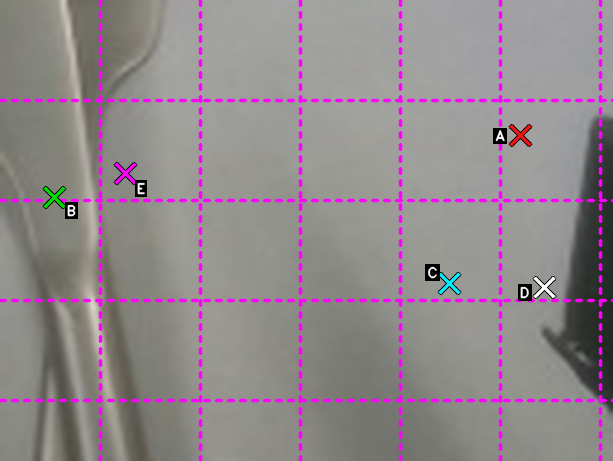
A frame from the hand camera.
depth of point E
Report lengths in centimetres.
About 16.9 centimeters.
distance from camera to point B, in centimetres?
About 15.3 centimeters.
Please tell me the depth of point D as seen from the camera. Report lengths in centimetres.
About 16.4 centimeters.
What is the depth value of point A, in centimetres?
About 17.1 centimeters.
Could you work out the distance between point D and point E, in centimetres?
About 6.8 centimeters.
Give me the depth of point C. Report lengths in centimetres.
About 16.4 centimeters.
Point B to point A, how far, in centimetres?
About 7.5 centimeters.
